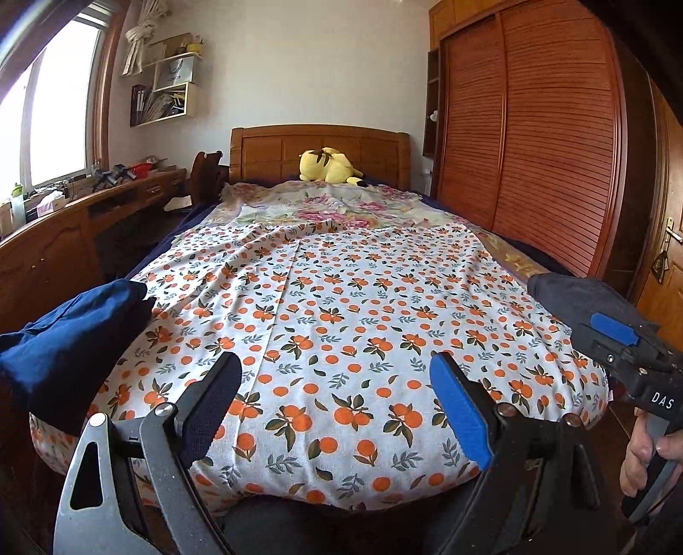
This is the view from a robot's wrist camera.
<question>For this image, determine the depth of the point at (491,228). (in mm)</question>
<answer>1127 millimetres</answer>
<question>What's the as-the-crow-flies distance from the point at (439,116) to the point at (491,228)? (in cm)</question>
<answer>91.3 centimetres</answer>
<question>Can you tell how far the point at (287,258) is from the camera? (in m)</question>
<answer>0.706 metres</answer>
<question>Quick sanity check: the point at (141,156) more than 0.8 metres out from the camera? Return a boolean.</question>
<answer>true</answer>
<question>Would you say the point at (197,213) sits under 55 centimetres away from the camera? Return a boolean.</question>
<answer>false</answer>
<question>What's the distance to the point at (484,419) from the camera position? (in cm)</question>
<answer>6.8 centimetres</answer>
